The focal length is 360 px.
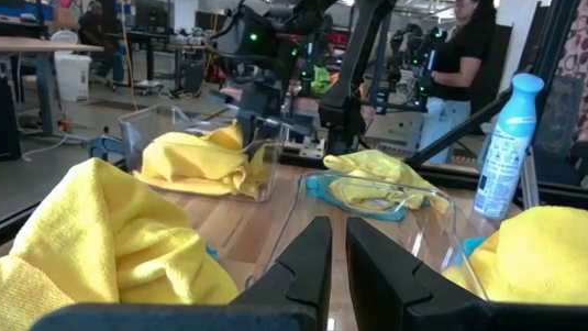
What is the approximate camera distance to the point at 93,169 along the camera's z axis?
1.080 ft

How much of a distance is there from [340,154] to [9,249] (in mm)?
554

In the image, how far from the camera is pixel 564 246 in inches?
10.53

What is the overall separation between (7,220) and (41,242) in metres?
0.212

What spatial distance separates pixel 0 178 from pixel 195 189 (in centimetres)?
270.9

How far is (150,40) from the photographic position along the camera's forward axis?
172.55 inches

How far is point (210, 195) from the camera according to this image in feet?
1.911

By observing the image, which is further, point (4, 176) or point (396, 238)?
point (4, 176)

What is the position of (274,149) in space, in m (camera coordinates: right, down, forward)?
(-0.032, -0.027, 0.592)

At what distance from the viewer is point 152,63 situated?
173.79 inches

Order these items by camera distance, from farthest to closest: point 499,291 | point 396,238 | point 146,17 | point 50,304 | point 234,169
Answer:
point 146,17
point 234,169
point 396,238
point 499,291
point 50,304

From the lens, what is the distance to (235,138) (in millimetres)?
575

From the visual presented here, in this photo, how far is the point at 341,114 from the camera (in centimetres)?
71.4

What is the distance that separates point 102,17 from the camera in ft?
13.509

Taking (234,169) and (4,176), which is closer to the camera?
(234,169)

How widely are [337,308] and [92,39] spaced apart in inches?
183.53

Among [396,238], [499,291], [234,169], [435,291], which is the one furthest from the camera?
[234,169]

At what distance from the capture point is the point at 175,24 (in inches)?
174.11

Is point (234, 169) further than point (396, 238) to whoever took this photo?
Yes

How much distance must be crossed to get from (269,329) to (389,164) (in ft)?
2.179

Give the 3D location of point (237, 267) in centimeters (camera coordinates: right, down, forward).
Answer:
(-6.3, 11.6, 40.4)

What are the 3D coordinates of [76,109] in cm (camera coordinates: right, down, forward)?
(-249.6, -64.3, 418.9)

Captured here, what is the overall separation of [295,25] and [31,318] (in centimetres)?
47.3
